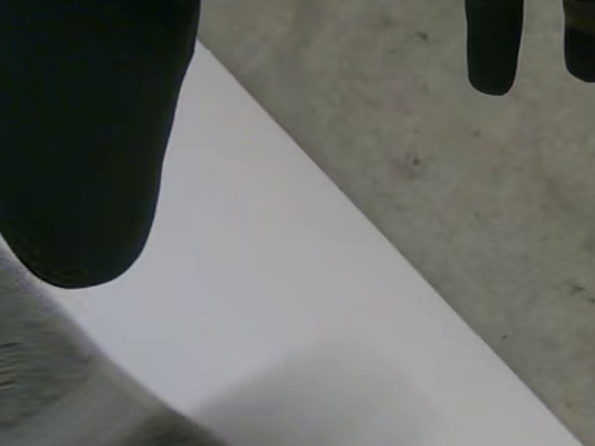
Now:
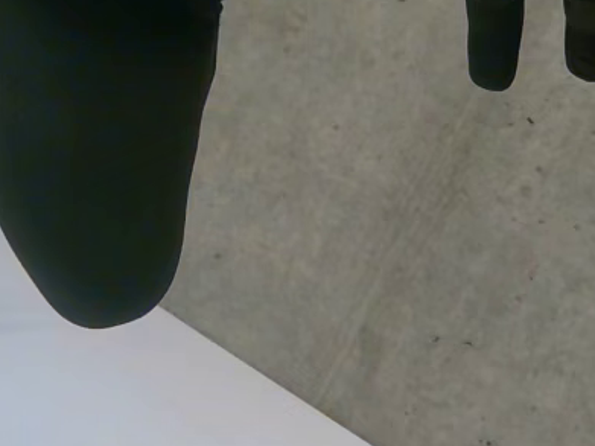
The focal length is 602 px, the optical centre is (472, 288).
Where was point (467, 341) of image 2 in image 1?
[422, 33]
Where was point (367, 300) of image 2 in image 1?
out of view
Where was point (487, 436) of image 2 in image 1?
[417, 152]
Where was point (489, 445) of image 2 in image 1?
[416, 163]
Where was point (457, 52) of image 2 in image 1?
out of view
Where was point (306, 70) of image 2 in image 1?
out of view
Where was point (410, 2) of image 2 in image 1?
out of view
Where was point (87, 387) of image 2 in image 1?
out of view
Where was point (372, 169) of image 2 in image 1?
out of view
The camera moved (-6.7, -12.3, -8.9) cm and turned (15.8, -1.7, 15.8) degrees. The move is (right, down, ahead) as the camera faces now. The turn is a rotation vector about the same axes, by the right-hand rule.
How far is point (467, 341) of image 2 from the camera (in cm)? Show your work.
In image 1: (422, 33)
Lens distortion: small
With the camera's turn undone = (422, 33) rotated by (-15.8, 1.7, -15.8) degrees = (402, 230)
Disparity in y = 230 − 341 = -111 px
Pixels from centre = 230 − 288 = -58 px
Depth = (focal length × move down − pixels from centre × move ahead) / disparity = (602 × (-12.3) − (-58) × (-8.9)) / (-111) = (-7404.6 − 516.2) / (-111) = -7920.8 / (-111) = 71.4 cm
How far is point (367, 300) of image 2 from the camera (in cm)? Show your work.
In image 1: out of view, so can't triangulate
Depth by eye ≈ 73.1 cm
